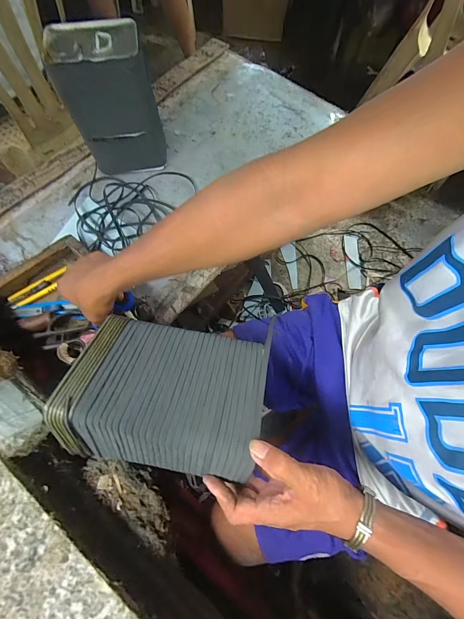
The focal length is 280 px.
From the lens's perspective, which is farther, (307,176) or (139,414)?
(139,414)

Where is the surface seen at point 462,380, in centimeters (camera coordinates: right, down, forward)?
(20.3, 6.3, 24.4)

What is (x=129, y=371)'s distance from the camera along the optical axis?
33.2 centimetres

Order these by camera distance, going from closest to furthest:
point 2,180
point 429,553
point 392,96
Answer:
point 392,96
point 429,553
point 2,180

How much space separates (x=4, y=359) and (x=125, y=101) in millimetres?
501

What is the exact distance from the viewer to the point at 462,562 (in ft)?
0.82

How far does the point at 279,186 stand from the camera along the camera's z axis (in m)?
0.25

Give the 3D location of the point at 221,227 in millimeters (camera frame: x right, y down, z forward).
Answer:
(-10, -83, 280)

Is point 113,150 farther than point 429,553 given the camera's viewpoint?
Yes

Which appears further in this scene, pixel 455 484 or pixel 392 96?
pixel 455 484

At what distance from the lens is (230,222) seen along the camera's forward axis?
0.28 metres

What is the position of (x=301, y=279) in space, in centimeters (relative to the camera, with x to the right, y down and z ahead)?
(27.2, -11.6, 109.3)

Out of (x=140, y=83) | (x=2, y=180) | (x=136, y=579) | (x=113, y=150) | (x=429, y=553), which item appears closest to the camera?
(x=429, y=553)

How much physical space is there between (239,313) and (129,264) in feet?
2.43

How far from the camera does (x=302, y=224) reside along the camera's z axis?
0.875ft

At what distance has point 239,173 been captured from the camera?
267 mm

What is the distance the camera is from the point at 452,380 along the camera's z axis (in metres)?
0.25

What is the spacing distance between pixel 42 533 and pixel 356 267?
115.6cm

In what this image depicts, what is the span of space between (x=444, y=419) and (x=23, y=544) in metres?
0.45

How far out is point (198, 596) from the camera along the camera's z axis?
0.36 metres

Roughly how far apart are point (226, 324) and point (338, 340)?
0.59 m

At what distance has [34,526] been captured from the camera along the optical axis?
29.7cm

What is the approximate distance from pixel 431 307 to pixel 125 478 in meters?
0.45
